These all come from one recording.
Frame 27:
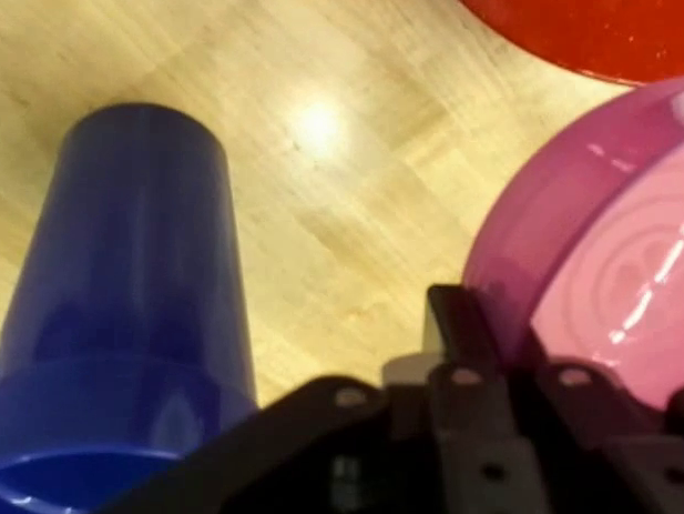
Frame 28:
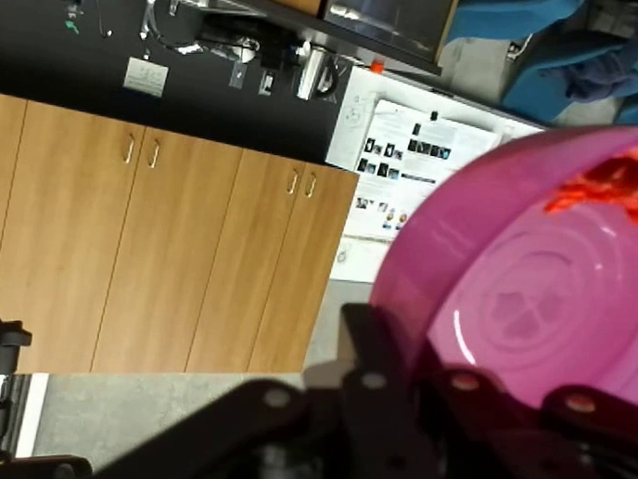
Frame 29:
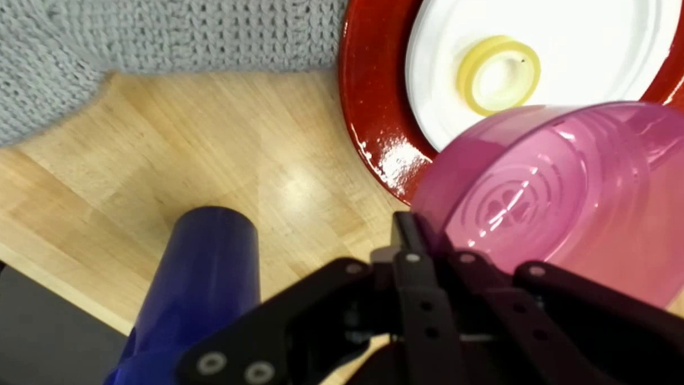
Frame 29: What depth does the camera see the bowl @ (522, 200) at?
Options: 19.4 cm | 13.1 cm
19.4 cm
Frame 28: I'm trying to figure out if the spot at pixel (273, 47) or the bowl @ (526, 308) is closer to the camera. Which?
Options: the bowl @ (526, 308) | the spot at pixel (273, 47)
the bowl @ (526, 308)
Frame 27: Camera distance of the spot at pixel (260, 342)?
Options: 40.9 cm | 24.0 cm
40.9 cm
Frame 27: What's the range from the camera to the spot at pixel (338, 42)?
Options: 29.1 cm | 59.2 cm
29.1 cm
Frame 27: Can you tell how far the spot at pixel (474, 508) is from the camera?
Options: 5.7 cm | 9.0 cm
9.0 cm
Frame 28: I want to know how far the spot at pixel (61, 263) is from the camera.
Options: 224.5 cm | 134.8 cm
224.5 cm
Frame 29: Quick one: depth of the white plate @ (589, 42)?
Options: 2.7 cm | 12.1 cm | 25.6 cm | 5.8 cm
25.6 cm
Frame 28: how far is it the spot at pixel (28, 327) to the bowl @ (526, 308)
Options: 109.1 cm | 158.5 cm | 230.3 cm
230.3 cm
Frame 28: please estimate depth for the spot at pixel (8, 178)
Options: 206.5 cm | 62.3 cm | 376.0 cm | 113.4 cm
206.5 cm
